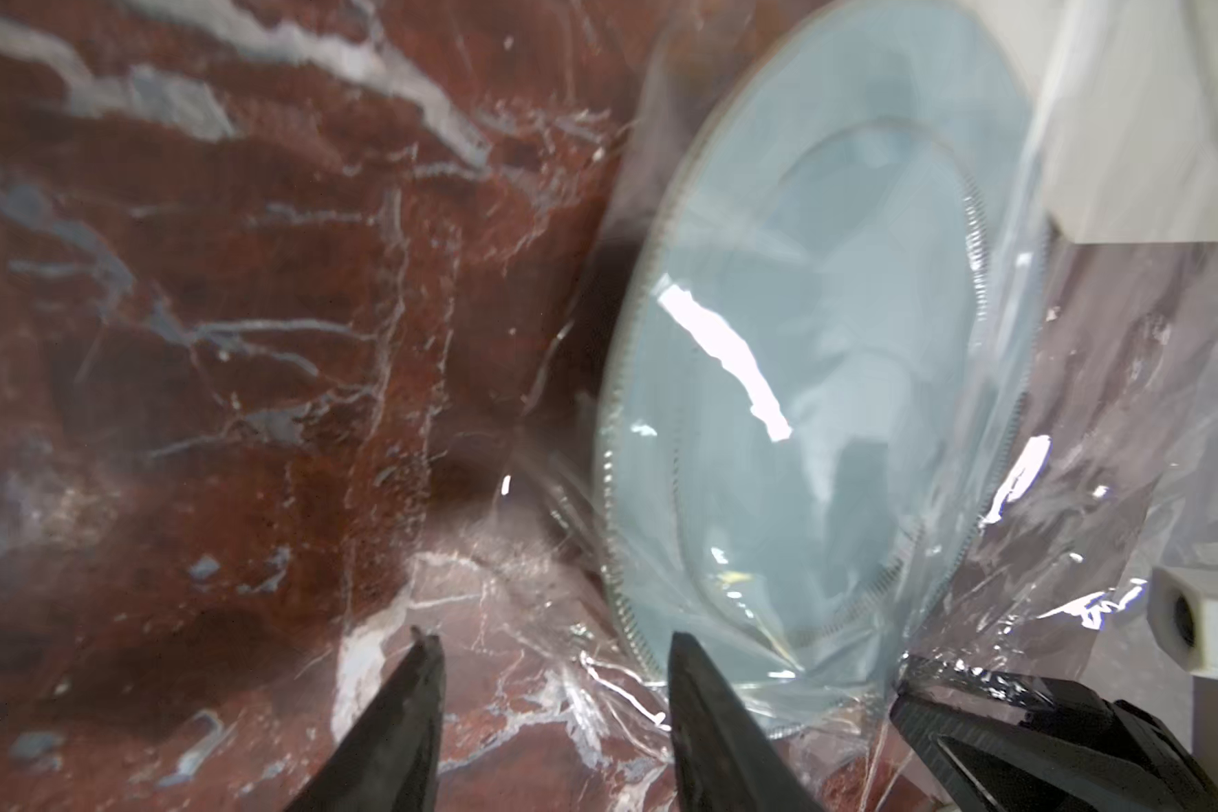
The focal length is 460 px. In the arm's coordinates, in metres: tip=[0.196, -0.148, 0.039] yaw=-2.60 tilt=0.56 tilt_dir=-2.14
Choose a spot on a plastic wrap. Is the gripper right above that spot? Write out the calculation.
Plastic wrap: at (1060, 469)
Going straight down, the gripper lands at: (499, 578)
Gap right in the image ≈ 0.403 m
Gap up in the image ≈ -0.048 m, ignoring height (the point only appears above the landing spot because of the viewpoint)
Image right, in the arm's axes = (cos(yaw), sin(yaw)) = (cos(-2.60), sin(-2.60)) = (-0.857, -0.516)
Image up, in the arm's axes = (-sin(yaw), cos(yaw)) = (0.516, -0.857)
Move = gap right × image right + gap up × image up = 0.403 × (-0.857, -0.516) + (-0.048) × (0.516, -0.857) = (-0.370, -0.167) m
Target = tip + move = (0.196, -0.148) + (-0.370, -0.167) = (-0.174, -0.315) m
Distance to move = √((-0.370)² + (-0.167)²) = 0.406 m
Lined up (within 0.02 m)? 0.406 ≥ 0.02, so no
